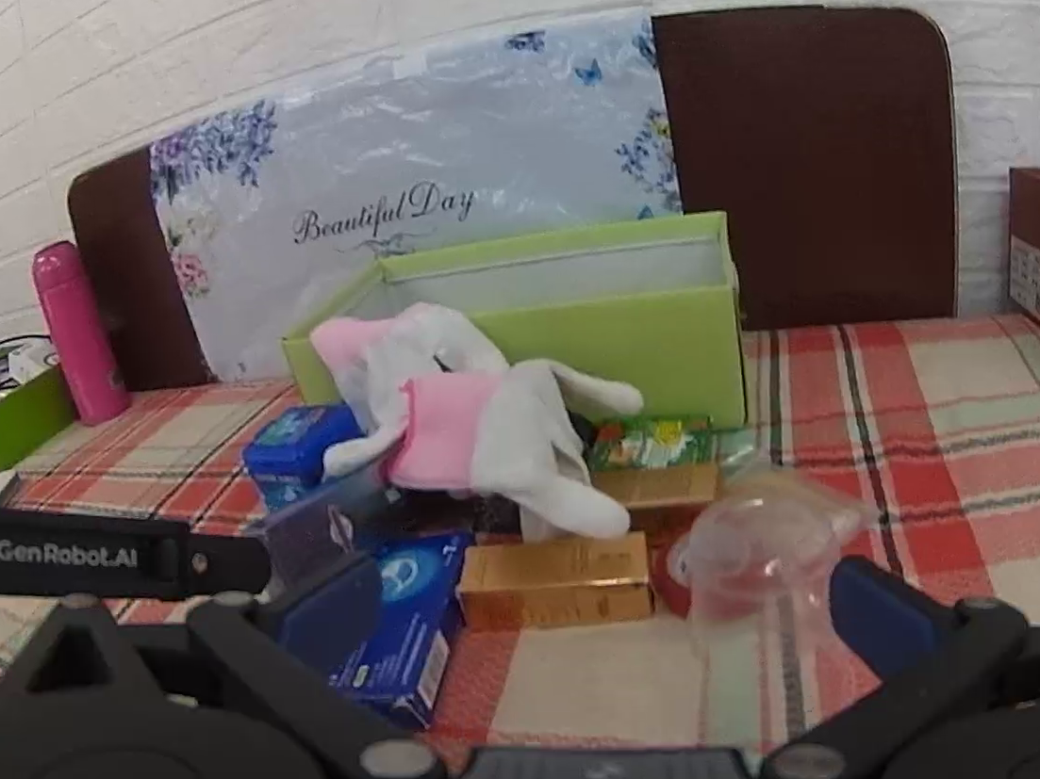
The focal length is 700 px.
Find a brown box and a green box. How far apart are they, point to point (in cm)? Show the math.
Brown box: pixel (561, 583), depth ≈ 27.7 cm
Green box: pixel (635, 302), depth ≈ 36.2 cm
Gap across the image ≈ 12.8 cm
Depth gap = 36.2 - 27.7 = 8.5 cm
Straight-line distance = √(gap across the image² + depth gap²) = √(12.8² + 8.5²) = 15.4 cm
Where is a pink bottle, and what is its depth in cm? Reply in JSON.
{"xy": [63, 289], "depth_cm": 55.4}
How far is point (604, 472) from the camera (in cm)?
34.7
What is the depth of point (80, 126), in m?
0.561
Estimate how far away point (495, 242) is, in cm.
51.9
